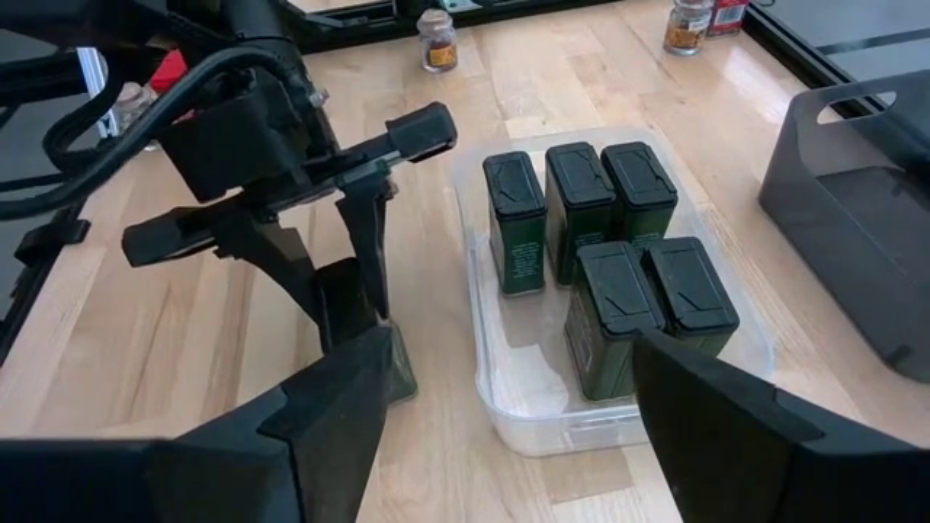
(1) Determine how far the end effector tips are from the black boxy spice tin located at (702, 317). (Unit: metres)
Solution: Close to 0.151 m.
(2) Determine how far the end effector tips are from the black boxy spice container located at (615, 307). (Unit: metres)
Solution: Close to 0.136 m.
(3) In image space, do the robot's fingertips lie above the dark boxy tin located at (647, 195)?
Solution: No.
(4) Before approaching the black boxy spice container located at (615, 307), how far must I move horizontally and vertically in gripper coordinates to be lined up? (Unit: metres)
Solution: It's 0.062 m to the right and 0.046 m down in the gripper's frame.
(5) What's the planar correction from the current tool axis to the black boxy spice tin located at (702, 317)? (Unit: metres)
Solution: Aligning the claw with the black boxy spice tin located at (702, 317) in the gripper frame takes 0.101 m to the right and 0.046 m down.
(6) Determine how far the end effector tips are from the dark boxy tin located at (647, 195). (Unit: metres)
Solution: Close to 0.199 m.
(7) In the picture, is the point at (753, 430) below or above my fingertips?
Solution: The point at (753, 430) appears below the fingertips in the picture.
